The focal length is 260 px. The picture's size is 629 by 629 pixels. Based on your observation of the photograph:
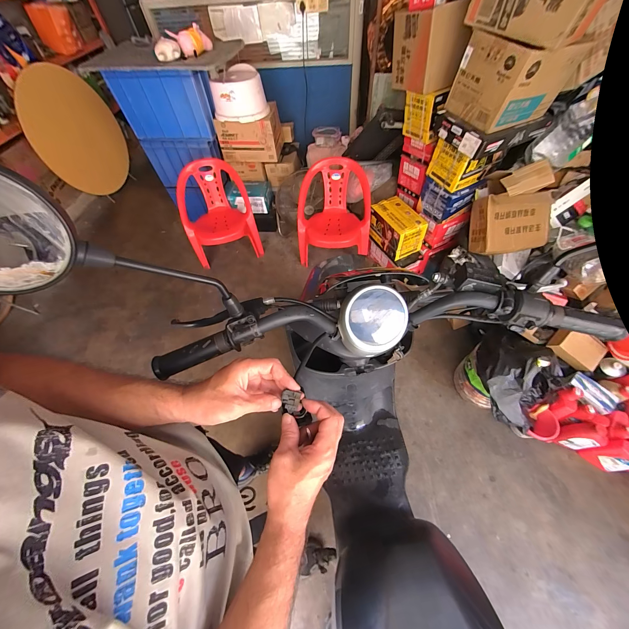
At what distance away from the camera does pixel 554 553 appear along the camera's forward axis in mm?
1126

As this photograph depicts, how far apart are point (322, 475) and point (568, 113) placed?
2.02 metres

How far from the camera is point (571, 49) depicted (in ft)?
3.37

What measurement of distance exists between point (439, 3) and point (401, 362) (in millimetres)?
1682

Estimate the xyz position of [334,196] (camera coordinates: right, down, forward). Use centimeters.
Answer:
(14.7, -85.0, 191.1)

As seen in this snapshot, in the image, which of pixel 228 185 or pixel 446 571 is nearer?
pixel 446 571

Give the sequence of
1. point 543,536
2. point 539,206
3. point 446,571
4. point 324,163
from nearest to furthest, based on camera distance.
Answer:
1. point 446,571
2. point 543,536
3. point 539,206
4. point 324,163

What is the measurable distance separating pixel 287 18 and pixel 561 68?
1.58m

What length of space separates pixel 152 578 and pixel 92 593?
0.155ft

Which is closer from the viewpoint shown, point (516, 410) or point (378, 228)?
point (516, 410)

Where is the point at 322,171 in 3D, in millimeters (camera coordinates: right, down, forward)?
(57, -974, 1808)

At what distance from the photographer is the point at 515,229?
1.45 meters

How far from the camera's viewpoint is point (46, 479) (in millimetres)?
182

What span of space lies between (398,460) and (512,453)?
725 mm

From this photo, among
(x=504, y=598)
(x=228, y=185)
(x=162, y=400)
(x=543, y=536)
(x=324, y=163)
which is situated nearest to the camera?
(x=162, y=400)

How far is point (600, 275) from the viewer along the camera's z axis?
1236 millimetres

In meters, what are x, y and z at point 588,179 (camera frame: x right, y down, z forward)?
(1.453, -0.719, 1.404)

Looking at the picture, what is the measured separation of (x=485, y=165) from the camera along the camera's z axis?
4.665ft

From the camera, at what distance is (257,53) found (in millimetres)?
1809

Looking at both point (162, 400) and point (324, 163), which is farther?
point (324, 163)

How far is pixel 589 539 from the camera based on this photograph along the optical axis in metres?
1.15

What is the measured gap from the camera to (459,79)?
1.17 metres

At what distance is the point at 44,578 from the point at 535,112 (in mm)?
1951
